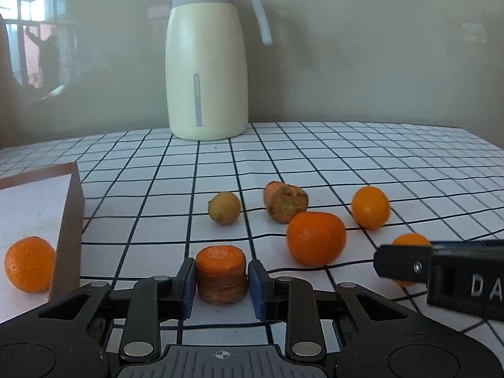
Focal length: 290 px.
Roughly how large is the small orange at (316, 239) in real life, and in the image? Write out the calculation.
Physical size ≈ 3.5 cm
Endpoints: (316, 212), (316, 266)
Size in the image = 266 − 212 = 54 px
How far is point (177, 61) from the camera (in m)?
0.392
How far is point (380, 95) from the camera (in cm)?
54.1
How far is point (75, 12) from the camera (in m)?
0.442
